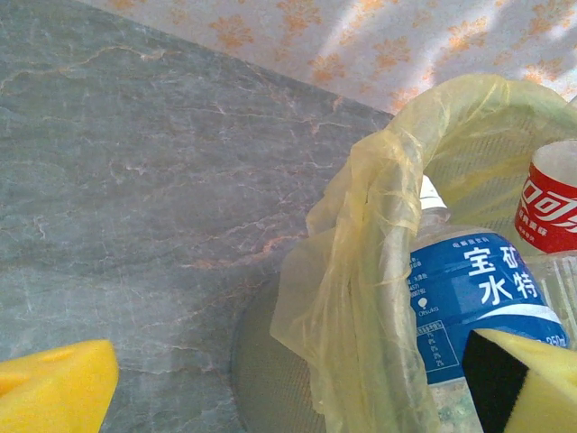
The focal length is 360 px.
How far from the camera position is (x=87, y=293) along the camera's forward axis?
322 millimetres

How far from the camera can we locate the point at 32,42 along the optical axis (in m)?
0.394

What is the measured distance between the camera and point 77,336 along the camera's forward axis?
30.6 centimetres

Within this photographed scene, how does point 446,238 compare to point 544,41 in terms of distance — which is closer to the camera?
point 446,238

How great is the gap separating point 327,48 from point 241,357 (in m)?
0.411

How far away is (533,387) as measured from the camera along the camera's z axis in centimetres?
6.7

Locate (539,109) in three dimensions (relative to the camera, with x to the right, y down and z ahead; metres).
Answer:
(0.139, -0.059, 0.191)

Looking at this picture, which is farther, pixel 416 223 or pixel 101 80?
pixel 101 80

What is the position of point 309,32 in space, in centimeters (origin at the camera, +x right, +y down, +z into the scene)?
(3.4, -24.5, 46.9)

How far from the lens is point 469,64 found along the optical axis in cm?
50.2

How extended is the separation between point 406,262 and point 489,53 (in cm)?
50.6

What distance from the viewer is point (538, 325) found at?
0.402ft

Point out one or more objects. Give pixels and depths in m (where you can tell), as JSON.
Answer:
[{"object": "translucent yellow bag", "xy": [361, 271], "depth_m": 0.124}, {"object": "blue-labelled water bottle", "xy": [473, 289]}]

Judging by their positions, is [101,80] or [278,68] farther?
[278,68]

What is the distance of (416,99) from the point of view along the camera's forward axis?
15.1 centimetres

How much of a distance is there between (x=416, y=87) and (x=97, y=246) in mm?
490

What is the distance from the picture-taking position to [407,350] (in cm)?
10.3

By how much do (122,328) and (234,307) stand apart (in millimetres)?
108
